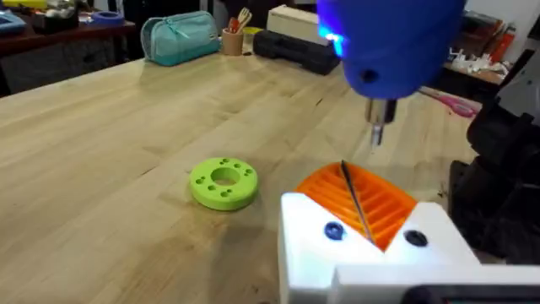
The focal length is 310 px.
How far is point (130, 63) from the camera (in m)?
0.71
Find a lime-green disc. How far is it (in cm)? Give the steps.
Pixel: (224, 180)
Edges: (190, 184), (256, 184)
Apparent size = 256 - 190 = 66 px
Actual size ≈ 8.5 cm
Distance from the camera = focal length * actual size / apparent size = 310 * 8.5 / 66 = 39.9 cm
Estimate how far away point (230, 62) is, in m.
0.81
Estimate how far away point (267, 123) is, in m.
0.58
